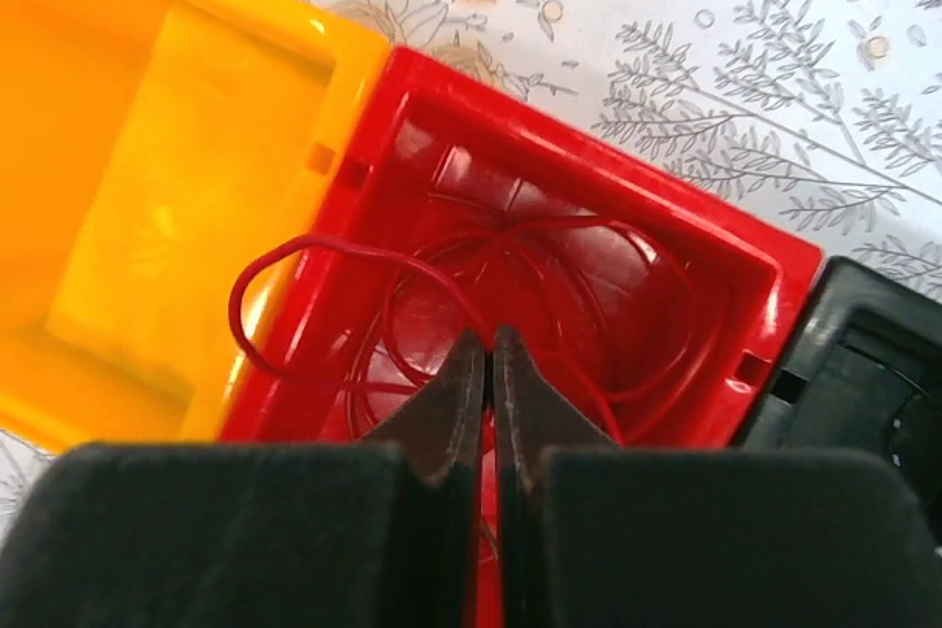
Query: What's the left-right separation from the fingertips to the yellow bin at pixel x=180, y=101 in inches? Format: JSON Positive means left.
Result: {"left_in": 4.8}
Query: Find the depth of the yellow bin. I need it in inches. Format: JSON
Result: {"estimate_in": 9.1}
